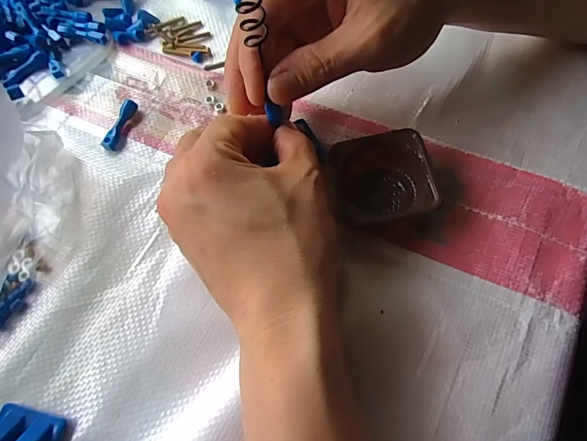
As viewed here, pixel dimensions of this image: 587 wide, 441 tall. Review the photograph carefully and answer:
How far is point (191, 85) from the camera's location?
29.5 cm

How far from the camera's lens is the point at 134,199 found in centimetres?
25.8

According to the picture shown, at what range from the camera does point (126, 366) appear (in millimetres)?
213

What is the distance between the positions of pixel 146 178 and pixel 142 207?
21 mm

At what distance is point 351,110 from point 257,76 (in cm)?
8.6

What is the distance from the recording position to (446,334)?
203mm

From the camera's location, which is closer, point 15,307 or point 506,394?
point 506,394

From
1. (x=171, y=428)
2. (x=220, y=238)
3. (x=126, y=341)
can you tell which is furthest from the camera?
(x=126, y=341)

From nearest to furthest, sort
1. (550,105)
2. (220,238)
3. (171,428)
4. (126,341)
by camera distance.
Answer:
(220,238) → (171,428) → (126,341) → (550,105)

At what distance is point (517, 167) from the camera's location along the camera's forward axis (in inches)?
9.33

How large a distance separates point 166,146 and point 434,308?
198mm

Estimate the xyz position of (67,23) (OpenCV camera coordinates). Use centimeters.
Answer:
(-17.8, -15.4, 32.1)

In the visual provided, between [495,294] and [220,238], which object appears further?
[495,294]

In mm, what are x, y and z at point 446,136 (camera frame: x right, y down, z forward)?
(98, -54, 254)

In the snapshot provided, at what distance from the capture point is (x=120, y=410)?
0.205 m

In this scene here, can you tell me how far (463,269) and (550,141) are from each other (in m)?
0.105

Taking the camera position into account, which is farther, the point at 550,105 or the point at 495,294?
the point at 550,105

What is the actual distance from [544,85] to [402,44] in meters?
0.129

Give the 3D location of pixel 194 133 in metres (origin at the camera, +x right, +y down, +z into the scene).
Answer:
(-0.052, -0.047, 0.215)

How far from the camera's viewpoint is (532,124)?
9.96 inches

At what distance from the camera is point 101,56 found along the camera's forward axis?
1.039ft

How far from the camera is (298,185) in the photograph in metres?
0.184
